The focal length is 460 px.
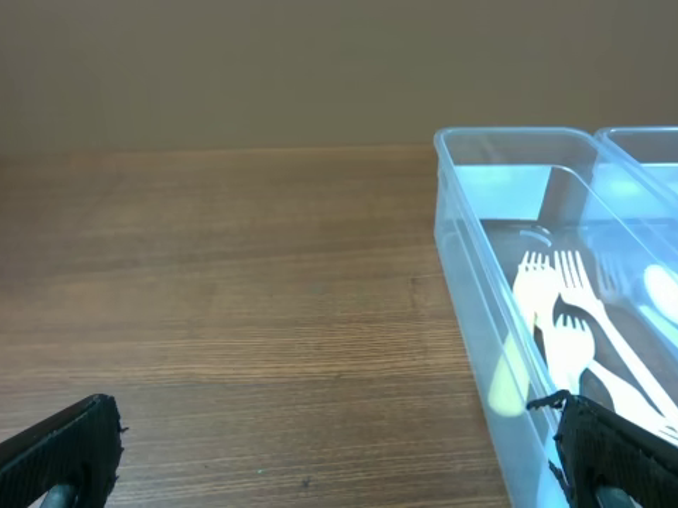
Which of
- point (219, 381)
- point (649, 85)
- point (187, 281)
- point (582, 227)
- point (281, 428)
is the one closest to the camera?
point (281, 428)

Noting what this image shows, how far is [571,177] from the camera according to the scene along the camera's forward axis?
1.330ft

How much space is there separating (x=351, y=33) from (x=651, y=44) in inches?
14.51

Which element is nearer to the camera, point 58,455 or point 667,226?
point 58,455

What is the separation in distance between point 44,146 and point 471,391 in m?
0.614

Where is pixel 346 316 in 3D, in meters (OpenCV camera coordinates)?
(0.006, 0.048, 0.352)

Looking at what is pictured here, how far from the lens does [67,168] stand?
1.877 feet

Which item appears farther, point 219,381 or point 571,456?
point 219,381

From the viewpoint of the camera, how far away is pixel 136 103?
1.892 feet

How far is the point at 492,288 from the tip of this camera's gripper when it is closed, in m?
0.163

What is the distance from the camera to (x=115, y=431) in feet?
0.310

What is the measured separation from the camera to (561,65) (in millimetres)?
563

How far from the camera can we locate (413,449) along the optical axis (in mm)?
263

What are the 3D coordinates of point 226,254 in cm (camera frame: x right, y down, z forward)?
(-10.2, 0.1, 42.0)

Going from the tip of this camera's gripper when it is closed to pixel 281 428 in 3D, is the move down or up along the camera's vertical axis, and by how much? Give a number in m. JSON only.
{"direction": "down", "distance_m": 0.071}

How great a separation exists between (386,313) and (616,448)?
279 millimetres

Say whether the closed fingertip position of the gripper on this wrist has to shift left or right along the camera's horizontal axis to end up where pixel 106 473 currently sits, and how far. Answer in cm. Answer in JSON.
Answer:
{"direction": "left", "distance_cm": 4.6}

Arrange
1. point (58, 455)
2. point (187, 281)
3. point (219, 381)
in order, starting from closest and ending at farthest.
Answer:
point (58, 455), point (219, 381), point (187, 281)

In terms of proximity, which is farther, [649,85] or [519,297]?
[649,85]

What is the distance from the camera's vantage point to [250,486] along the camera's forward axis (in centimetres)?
24.7

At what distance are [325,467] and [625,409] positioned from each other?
0.614 feet

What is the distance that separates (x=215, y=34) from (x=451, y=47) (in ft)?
0.915

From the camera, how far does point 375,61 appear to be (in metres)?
0.555

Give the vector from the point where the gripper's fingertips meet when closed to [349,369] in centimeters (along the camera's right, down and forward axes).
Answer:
(0.7, 4.4, 21.6)

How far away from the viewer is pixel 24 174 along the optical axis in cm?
56.3

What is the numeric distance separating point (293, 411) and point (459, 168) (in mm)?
252

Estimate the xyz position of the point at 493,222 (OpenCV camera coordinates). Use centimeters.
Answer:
(14.9, -3.1, 44.2)
